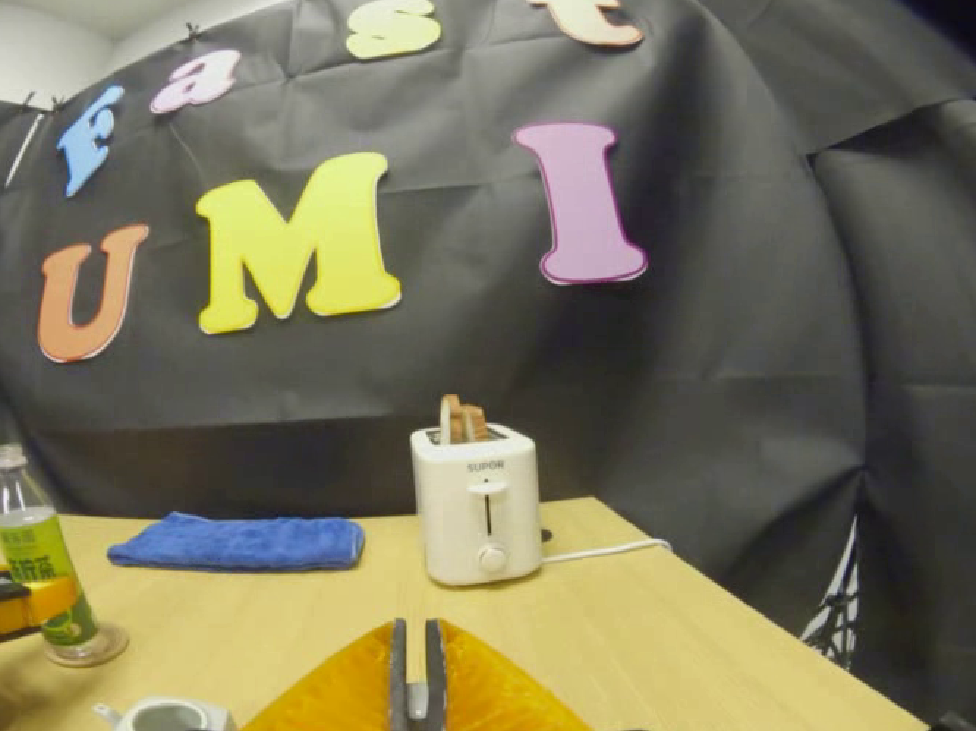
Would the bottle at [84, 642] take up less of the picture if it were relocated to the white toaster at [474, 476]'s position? Yes.
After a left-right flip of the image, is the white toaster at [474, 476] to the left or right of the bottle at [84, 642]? Left.
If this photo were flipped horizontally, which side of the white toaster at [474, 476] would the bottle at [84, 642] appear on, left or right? Right.
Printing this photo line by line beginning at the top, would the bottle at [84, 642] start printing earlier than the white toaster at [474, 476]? No.
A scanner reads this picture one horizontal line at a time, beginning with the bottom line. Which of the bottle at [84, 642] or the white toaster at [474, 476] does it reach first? The bottle.
